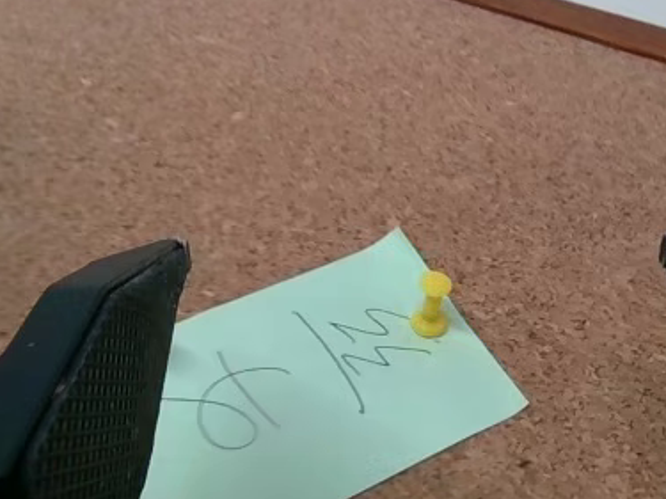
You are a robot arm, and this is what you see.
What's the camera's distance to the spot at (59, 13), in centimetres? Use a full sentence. From where the picture was taken, the spot at (59, 13) is about 24.6 centimetres away.
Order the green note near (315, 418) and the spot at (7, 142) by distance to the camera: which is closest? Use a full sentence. In the comparison between the green note near (315, 418) and the spot at (7, 142), the closer to the camera is the green note near (315, 418).
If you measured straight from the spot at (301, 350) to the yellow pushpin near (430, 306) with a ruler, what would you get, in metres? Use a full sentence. A string stretched from the spot at (301, 350) to the yellow pushpin near (430, 306) would measure 0.028 metres.
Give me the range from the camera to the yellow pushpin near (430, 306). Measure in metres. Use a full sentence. In this image, the depth of the yellow pushpin near (430, 306) is roughly 0.142 metres.
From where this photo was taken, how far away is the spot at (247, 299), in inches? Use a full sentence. The spot at (247, 299) is at a depth of 6.1 inches.
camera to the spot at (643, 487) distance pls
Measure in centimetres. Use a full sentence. The spot at (643, 487) has a depth from the camera of 12.3 centimetres.
